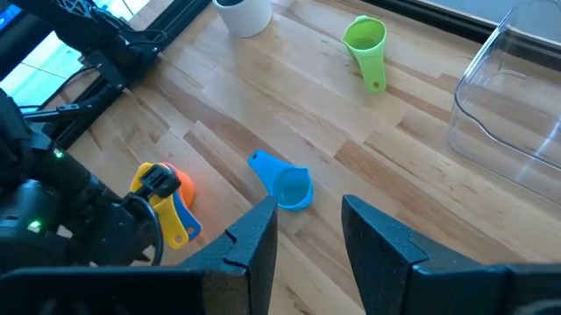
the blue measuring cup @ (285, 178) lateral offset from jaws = left by 1.2 centimeters
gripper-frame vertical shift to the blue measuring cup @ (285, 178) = down by 11.6 centimeters
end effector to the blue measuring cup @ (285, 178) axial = 27.8 centimeters
